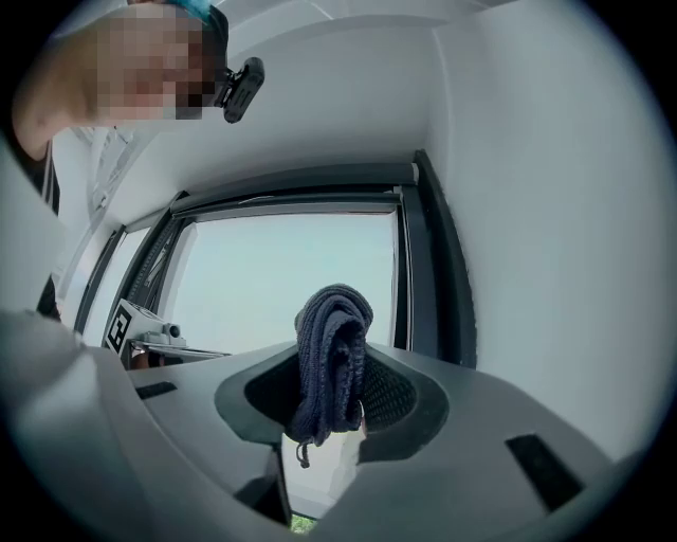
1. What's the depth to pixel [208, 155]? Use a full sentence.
The distance between the lens and pixel [208, 155] is 36.1 cm.
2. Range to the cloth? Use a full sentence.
The cloth has a depth from the camera of 8.0 cm.
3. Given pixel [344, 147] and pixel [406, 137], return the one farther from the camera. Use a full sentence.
When pixel [344, 147] and pixel [406, 137] are compared by camera distance, the farther is pixel [344, 147].
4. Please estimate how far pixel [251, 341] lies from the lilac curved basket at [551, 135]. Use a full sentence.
I can't spot any lilac curved basket.
